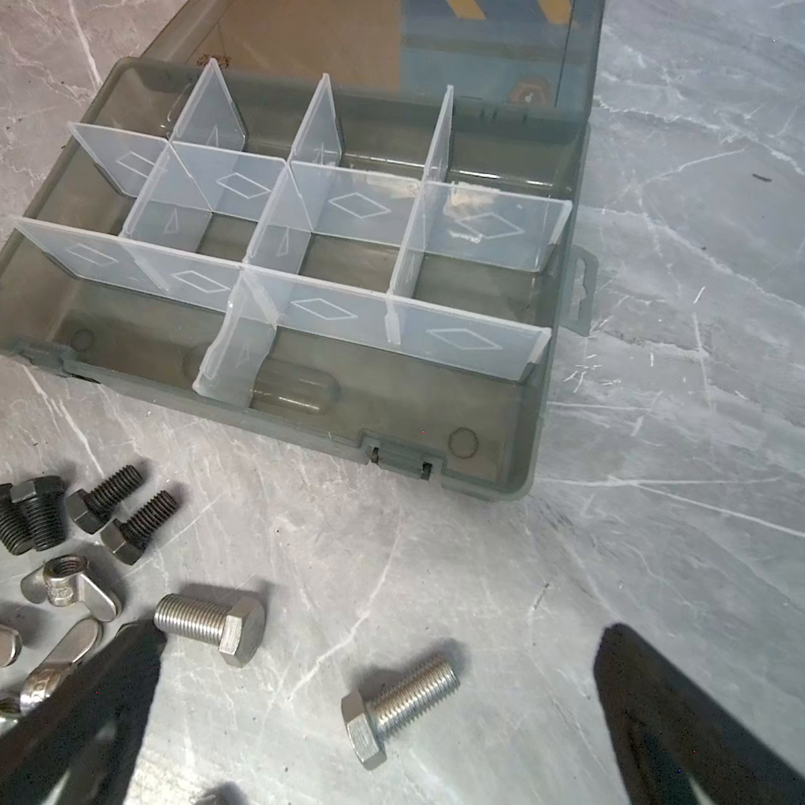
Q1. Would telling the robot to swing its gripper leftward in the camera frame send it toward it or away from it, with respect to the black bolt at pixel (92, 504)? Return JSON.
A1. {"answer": "toward it"}

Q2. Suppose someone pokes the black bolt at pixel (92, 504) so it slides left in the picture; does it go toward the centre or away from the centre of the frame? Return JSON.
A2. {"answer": "away from the centre"}

